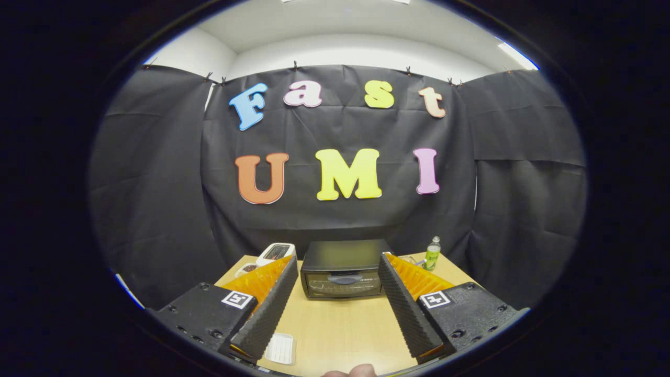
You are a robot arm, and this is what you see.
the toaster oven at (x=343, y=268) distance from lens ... 475 millimeters.
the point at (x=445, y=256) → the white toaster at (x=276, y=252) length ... 1099 millimeters.
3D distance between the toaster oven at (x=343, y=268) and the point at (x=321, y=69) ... 1390 millimeters.
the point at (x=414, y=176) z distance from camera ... 957 millimeters.
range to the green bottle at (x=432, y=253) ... 609 millimeters.
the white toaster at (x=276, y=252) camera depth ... 613 millimeters.
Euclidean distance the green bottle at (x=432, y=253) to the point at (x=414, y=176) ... 542 millimeters.
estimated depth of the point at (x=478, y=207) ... 949 millimeters.
